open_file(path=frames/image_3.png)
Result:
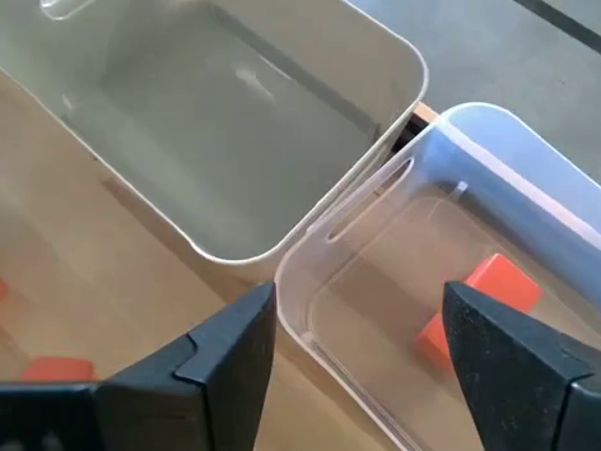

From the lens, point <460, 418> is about 208 mm away.
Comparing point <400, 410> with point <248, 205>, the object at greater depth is point <248, 205>.
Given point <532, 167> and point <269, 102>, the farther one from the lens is point <269, 102>.
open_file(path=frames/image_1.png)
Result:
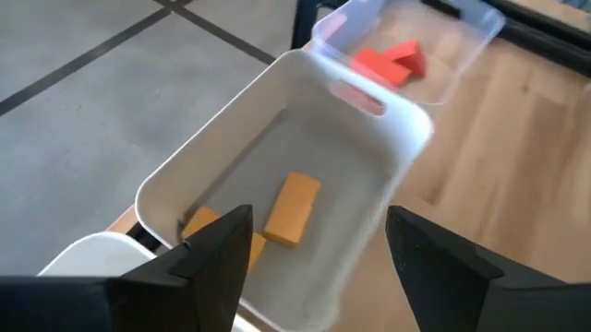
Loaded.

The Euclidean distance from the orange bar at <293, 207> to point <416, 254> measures 177 mm.
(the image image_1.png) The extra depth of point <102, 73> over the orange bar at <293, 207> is 1212 mm.
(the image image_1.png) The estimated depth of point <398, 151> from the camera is 274 mm.
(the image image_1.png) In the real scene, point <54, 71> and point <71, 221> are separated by 850 mm, point to point.
